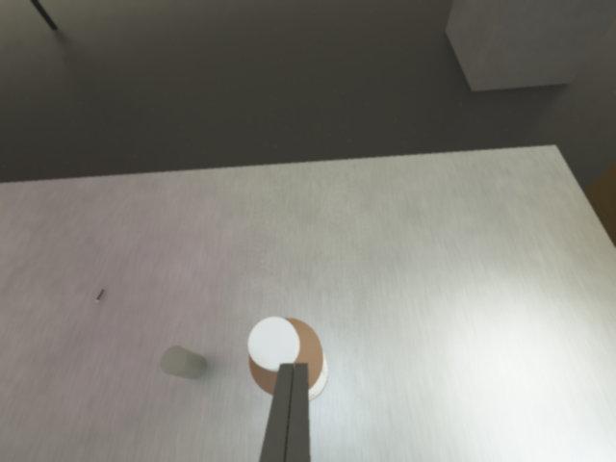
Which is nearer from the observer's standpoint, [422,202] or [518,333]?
[518,333]

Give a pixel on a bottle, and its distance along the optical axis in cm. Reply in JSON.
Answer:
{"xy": [284, 347], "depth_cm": 18.5}

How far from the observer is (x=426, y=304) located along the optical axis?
0.356 metres

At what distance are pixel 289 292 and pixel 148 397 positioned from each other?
0.615 ft

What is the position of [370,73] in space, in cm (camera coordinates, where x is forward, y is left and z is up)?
(169.0, -34.0, 86.2)

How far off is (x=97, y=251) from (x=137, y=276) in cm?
8.1

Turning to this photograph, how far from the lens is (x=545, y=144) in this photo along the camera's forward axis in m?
1.328

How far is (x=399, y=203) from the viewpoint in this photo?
0.430 m

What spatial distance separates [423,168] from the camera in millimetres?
457

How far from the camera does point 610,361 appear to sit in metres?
0.311

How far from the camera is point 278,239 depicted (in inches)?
16.47

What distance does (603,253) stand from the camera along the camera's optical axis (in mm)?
368

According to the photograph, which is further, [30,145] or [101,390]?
[30,145]

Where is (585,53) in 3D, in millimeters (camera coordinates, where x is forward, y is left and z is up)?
(1378, -1241, 794)

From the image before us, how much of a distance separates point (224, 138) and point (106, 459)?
142.1 centimetres

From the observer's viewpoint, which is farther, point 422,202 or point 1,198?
point 1,198

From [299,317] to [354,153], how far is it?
1156 mm

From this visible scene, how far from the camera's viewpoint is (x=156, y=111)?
1691mm

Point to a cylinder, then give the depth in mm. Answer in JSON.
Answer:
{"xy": [183, 363], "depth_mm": 297}
